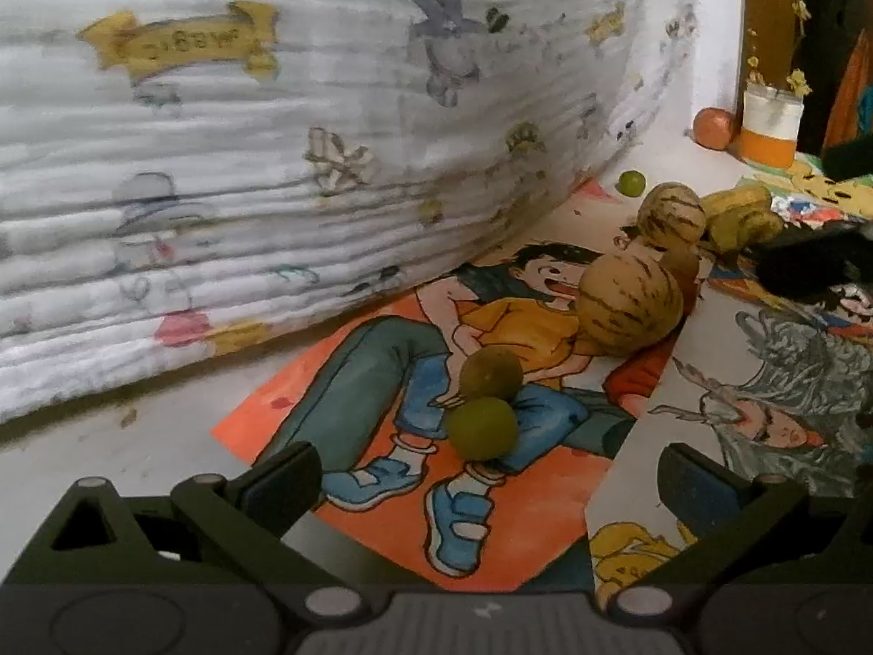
Q1. Would a negative result for the width of the small green fruit at (481, 428) minus the width of the striped melon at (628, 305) indicate a calculation mistake?
A1. No.

Q2. Suppose a bug flipped the camera feed horizontally. Would the small green fruit at (481, 428) then show up to the left or right of the striped melon?
A2. Right.

Q3. After setting the jaws for the small green fruit at (481, 428) and then reaching for the striped melon, is the jaw gap too wide or too narrow?
A3. Too narrow.

Q4. When pixel columns are numbered from the left, which object has the smaller column index, the small green fruit at (481, 428) or the striped melon?
A4. The small green fruit.

